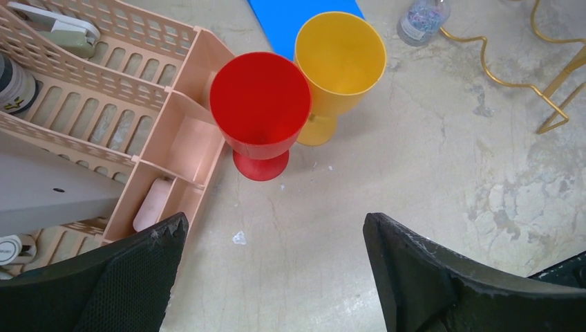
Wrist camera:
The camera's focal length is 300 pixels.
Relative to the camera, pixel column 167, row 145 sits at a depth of 34.6 cm.
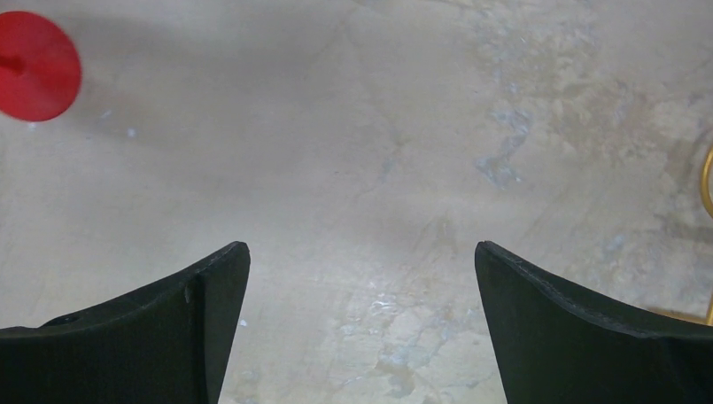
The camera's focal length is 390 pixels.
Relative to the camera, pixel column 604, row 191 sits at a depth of 28.6 cm.
